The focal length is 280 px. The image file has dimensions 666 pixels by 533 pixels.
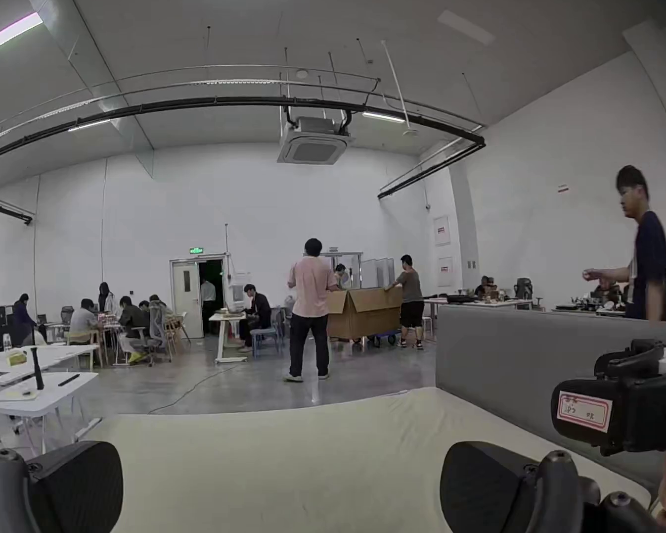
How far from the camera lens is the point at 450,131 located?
4426 mm

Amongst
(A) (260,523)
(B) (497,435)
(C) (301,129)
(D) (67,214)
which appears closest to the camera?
(A) (260,523)

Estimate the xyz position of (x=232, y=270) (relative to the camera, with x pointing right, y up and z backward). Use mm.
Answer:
(-2552, -69, -6885)

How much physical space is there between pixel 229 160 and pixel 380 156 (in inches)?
180.80

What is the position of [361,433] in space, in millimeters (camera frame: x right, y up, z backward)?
(153, -729, -1107)

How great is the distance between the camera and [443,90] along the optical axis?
5.32m

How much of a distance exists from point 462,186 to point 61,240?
460.84 inches

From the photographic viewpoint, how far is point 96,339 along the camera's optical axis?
3.40m

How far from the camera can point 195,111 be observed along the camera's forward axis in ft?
17.51

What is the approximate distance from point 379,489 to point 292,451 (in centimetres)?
40.8

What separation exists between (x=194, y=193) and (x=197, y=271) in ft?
6.90

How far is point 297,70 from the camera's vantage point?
180.92 inches

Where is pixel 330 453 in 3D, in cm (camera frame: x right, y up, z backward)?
(1.6, -72.2, -93.9)

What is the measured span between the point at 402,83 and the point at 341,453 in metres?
6.45

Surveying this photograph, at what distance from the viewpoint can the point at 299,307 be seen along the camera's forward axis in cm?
338.0

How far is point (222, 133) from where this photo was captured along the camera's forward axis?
21.525ft

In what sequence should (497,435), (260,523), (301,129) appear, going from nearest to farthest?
1. (260,523)
2. (497,435)
3. (301,129)

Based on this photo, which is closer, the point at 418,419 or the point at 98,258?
the point at 418,419

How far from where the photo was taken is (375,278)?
24.739 feet

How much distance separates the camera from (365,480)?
2.499 ft

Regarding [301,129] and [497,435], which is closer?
[497,435]

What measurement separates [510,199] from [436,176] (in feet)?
8.41

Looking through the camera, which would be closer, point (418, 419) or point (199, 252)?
point (418, 419)
